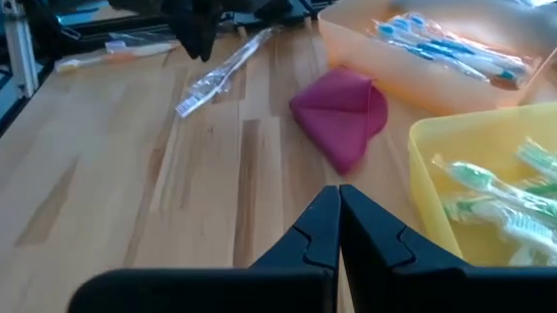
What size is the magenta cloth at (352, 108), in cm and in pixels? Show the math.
Physical size ~ 9.4 cm
Edges: (313, 140), (376, 89)
Apparent size = sqrt((376 - 313)**2 + (140 - 89)**2) = 81 px
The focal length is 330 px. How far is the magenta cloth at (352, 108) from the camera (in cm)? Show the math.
Depth = focal length * physical size / apparent size = 330 * 9.4 / 81 = 38.3 cm
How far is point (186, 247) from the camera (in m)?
0.287
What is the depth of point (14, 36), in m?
0.468
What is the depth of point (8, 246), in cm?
30.4
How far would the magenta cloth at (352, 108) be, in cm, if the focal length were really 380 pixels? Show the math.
Depth = focal length * physical size / apparent size = 380 * 9.4 / 81 = 44.1 cm
